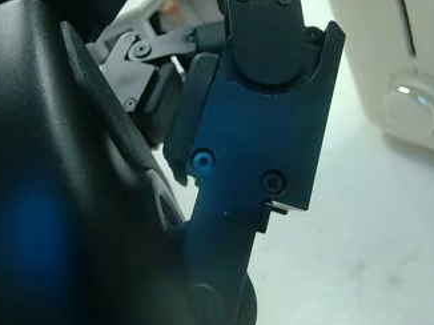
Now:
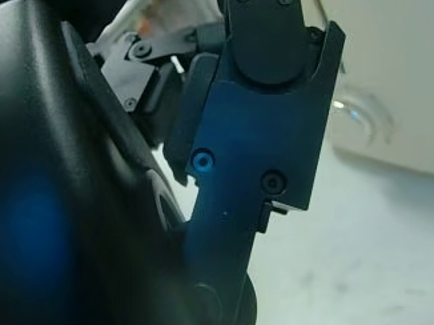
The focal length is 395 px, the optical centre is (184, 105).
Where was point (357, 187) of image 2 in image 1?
[412, 178]
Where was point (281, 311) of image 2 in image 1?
[327, 297]
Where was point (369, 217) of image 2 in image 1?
[425, 210]
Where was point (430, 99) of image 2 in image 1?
out of view
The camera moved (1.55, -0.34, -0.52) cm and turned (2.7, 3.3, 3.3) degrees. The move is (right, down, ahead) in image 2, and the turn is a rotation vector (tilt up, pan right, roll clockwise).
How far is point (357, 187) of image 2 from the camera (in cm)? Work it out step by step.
Match in image 1: (412, 178)
Lens distortion: small
Without the rotation = (412, 178) rotated by (-2.7, -3.3, -3.3) degrees = (389, 182)
Shift in x = 389 - 357 = 32 px
Pixels from centre = 389 - 184 = 205 px
Depth = (focal length × move right - pixels from centre × move ahead) / shift = (395 × 1.55 - 205 × (-0.52)) / 32 = (612.25 - (-106.6)) / 32 = 718.85 / 32 = 22.5 cm
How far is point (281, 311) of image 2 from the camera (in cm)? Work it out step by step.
Match in image 1: (327, 297)
Lens distortion: small
Without the rotation = (327, 297) rotated by (-2.7, -3.3, -3.3) degrees = (316, 308)
Shift in x = 316 - 281 = 35 px
Pixels from centre = 316 - 184 = 132 px
Depth = (focal length × move right - pixels from centre × move ahead) / shift = (395 × 1.55 - 132 × (-0.52)) / 35 = (612.25 - (-68.64)) / 35 = 680.89 / 35 = 19.5 cm
